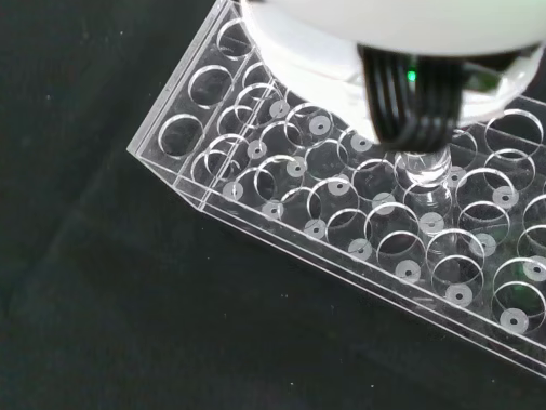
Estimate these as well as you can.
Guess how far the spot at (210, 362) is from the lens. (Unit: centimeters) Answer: About 30.3 cm.
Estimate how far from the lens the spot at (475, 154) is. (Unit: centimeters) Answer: Estimated at 29.3 cm.
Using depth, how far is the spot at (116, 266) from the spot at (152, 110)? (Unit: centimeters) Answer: It comes to 9.8 cm.
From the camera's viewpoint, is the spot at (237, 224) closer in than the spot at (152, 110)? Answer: No.
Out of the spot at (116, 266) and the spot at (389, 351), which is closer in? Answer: The spot at (389, 351), it seems.
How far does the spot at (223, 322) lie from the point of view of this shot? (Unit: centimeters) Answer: 30.8 cm from the camera.
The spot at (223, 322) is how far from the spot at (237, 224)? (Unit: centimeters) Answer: It's about 4.7 cm.
